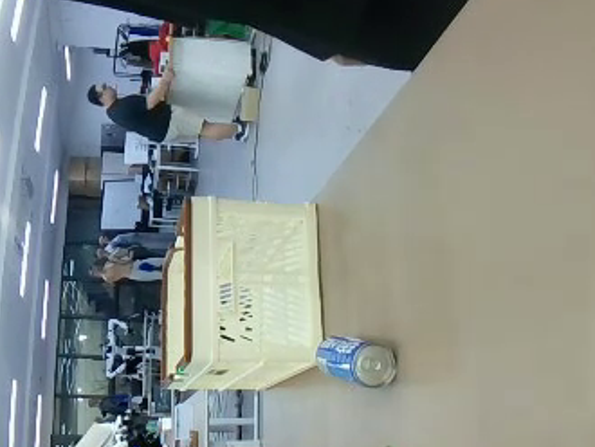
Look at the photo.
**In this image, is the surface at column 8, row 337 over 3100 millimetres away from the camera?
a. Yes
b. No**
a

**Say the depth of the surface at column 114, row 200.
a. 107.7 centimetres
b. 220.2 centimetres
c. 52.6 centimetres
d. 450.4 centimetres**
d

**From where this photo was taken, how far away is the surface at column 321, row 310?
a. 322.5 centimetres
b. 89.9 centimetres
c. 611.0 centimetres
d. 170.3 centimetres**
b

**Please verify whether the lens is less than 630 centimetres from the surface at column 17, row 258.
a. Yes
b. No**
a

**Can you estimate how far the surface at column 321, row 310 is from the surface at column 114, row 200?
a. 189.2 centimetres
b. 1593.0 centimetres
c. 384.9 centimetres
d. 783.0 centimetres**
c

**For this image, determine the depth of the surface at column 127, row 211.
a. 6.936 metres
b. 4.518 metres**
b

